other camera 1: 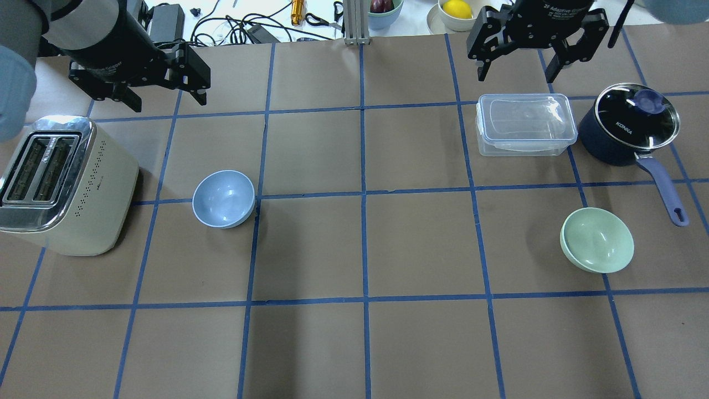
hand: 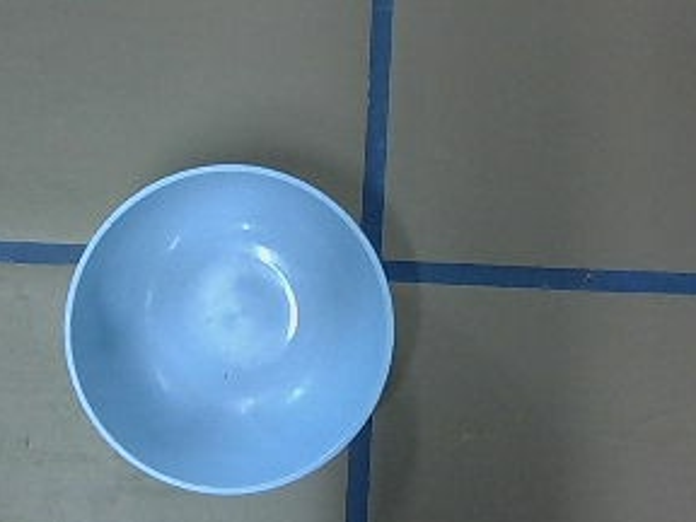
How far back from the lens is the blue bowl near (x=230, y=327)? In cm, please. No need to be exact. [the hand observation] 51 cm
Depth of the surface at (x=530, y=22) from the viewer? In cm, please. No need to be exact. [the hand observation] 51 cm
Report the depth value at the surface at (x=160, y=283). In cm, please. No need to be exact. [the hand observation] 50 cm
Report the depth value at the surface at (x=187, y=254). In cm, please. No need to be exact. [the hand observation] 50 cm
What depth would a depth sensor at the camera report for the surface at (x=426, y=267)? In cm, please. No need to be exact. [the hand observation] 52 cm
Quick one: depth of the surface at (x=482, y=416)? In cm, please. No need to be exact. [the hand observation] 52 cm
